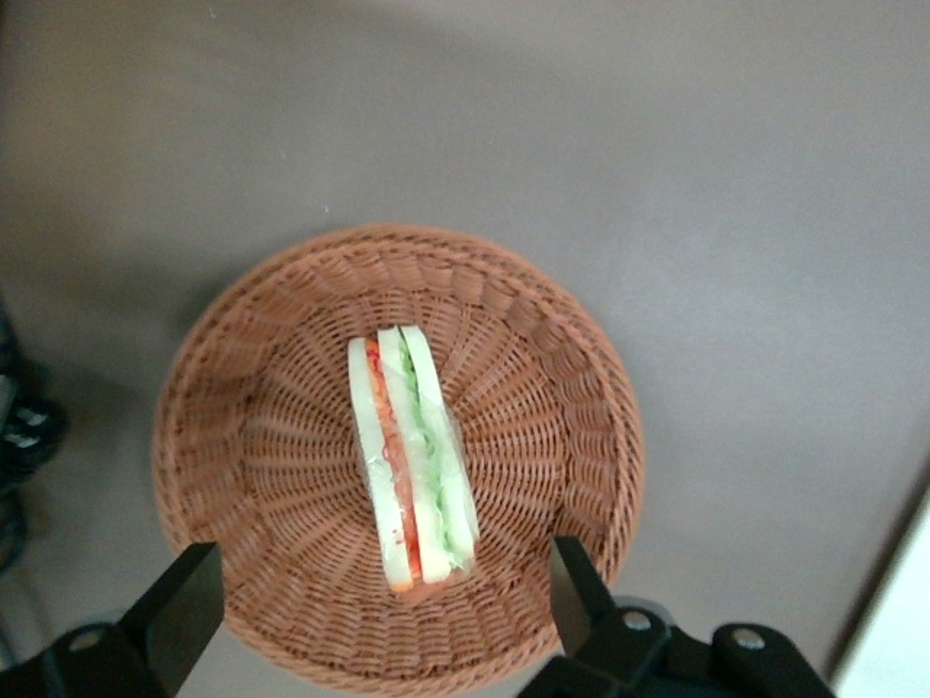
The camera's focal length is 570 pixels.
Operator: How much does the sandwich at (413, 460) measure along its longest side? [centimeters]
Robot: That's around 15 cm.
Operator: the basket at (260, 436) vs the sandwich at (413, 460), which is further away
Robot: It would be the basket.
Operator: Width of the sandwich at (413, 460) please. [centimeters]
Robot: Approximately 5 cm.
